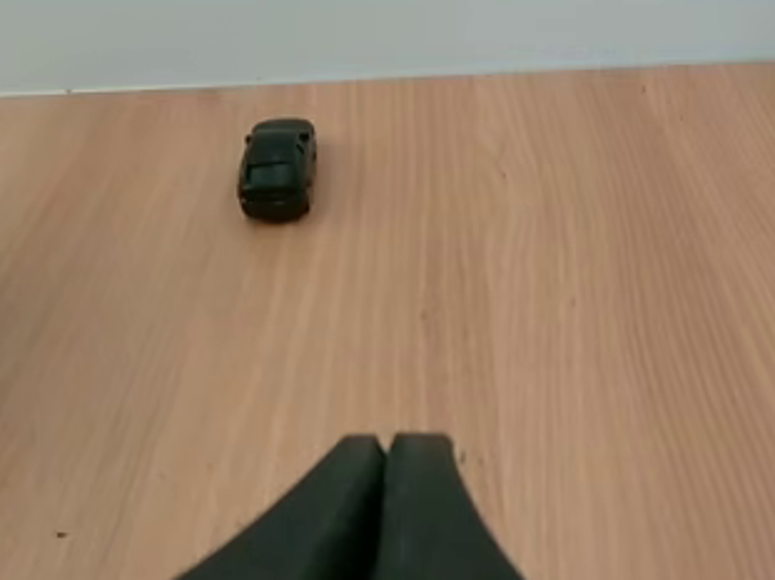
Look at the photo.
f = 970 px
estimated width of the small black toy car: 0.03 m
